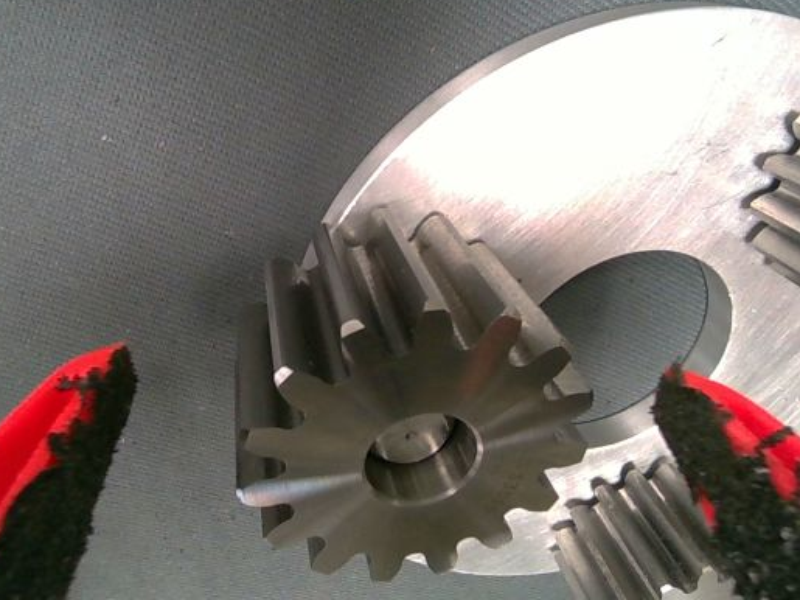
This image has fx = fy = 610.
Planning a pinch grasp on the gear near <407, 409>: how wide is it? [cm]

To fit around the gear near <407, 409>, the fingers should spread 4.7 cm.

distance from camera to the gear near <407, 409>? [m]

From where the picture was taken, the gear near <407, 409> is about 0.078 m away.

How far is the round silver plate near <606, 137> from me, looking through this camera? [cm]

The round silver plate near <606, 137> has a depth from the camera of 9.7 cm.

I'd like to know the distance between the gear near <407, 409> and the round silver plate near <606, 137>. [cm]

The distance of the gear near <407, 409> from the round silver plate near <606, 137> is about 5.4 cm.

